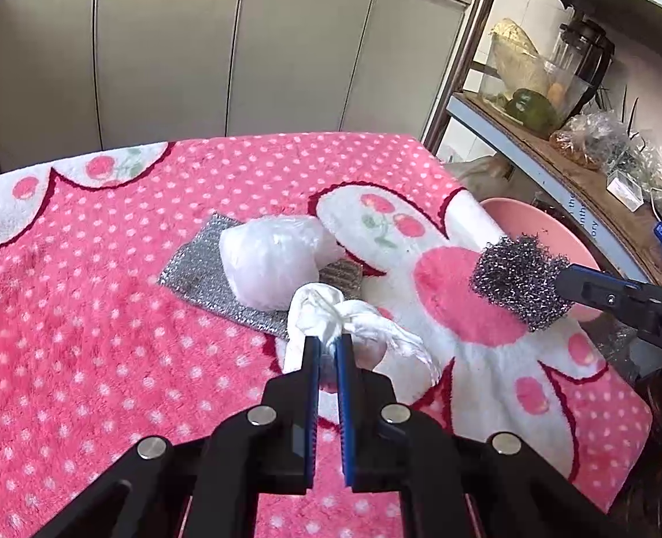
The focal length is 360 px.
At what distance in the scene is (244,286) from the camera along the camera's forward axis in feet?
0.633

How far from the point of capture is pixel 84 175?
26.2cm

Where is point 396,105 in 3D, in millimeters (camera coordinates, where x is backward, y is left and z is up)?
(-1183, -238, 590)

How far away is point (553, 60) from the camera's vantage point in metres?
0.609

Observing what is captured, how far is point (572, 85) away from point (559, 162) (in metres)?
0.199

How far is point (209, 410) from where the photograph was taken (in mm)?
172

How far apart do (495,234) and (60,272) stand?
1.238ft

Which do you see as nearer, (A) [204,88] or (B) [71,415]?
(B) [71,415]

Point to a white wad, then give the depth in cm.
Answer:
[332, 322], 12.4 cm

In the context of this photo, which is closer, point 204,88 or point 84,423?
point 84,423

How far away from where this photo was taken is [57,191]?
0.807 ft

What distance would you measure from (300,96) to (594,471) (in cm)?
112.9

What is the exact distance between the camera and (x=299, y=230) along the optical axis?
0.198 m

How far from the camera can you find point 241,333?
0.211m

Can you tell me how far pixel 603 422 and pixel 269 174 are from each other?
368mm

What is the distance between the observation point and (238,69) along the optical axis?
2.887 feet

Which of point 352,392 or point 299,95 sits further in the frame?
point 299,95

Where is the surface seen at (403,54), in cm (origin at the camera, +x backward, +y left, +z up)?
(-102.7, -24.5, 72.0)
